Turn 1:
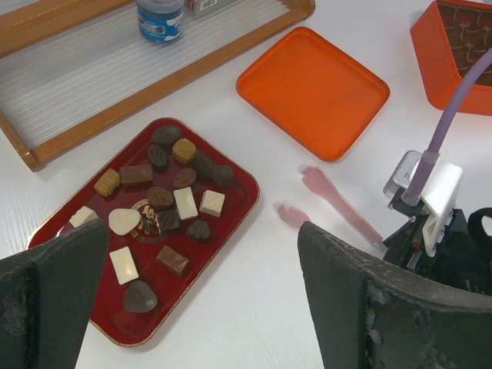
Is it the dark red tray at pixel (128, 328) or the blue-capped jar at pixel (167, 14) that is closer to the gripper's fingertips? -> The dark red tray
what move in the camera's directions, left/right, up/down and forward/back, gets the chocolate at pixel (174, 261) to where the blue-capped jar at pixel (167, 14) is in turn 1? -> 0.018 meters to the left, 0.309 meters up, 0.073 meters forward
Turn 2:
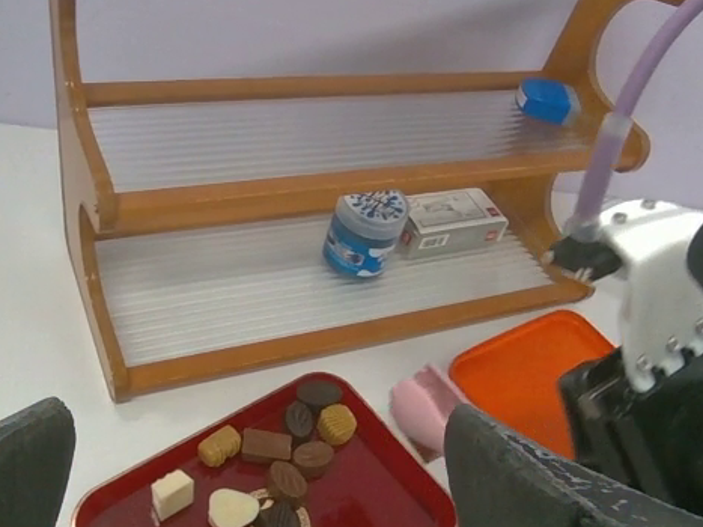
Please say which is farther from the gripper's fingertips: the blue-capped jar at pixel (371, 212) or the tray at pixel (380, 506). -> The blue-capped jar
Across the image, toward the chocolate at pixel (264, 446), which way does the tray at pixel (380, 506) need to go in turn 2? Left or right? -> Left
